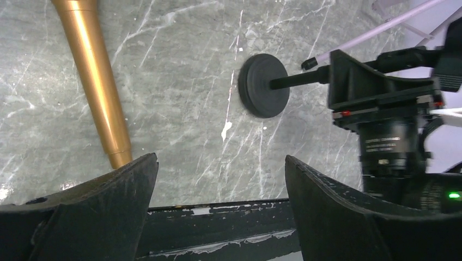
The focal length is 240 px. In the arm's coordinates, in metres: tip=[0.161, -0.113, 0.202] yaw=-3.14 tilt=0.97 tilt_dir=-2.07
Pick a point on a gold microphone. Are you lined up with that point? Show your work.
Gold microphone: at (77, 11)
Where the gripper would land if lowered straight down: (140, 134)
Error right in the picture: about -0.068 m
Error up in the picture: about 0.128 m
Picture right, in the arm's axes = (cos(yaw), sin(yaw)) = (cos(-3.14), sin(-3.14)) = (-1.000, -0.002)
Picture up, in the arm's axes = (-sin(yaw), cos(yaw)) = (0.002, -1.000)
Move = error right * picture right + error up * picture up = -0.068 * (-1.000, -0.002) + 0.128 * (0.002, -1.000) = (0.068, -0.128) m
Goal = tip + move = (0.161, -0.113) + (0.068, -0.128) = (0.229, -0.241) m
Distance to move = sqrt(0.068^2 + (-0.128)^2) = 0.145 m
Lined up (within 0.02 m)? 0.145 >= 0.02, so no
